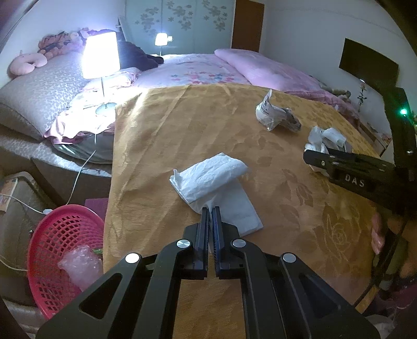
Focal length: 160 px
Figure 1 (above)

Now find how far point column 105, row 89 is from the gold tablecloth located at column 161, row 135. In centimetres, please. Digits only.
88.5

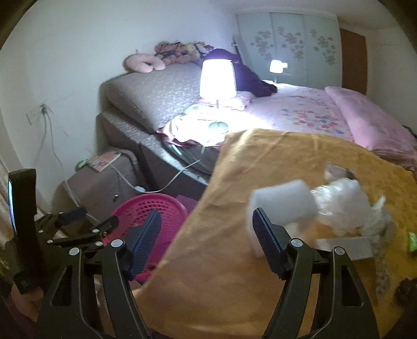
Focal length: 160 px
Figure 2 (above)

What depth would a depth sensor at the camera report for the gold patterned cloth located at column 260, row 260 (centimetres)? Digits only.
16.4

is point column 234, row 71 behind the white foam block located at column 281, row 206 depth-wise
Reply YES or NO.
YES

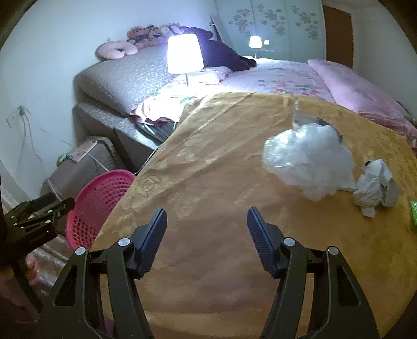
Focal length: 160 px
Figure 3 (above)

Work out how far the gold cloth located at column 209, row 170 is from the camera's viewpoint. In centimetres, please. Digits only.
19.4

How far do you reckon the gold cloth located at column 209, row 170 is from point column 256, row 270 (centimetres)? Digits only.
12.5

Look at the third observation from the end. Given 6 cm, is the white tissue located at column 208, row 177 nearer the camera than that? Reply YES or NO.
NO

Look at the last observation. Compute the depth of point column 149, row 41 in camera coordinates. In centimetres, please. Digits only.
102.9

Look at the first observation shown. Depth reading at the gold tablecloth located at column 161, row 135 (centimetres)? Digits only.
20.0

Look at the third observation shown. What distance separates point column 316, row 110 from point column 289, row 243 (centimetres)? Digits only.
32.0

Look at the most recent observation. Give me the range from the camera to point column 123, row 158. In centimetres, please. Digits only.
89.0

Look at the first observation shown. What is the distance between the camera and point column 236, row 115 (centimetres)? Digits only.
25.4

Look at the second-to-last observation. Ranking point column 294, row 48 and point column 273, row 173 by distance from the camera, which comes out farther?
point column 294, row 48

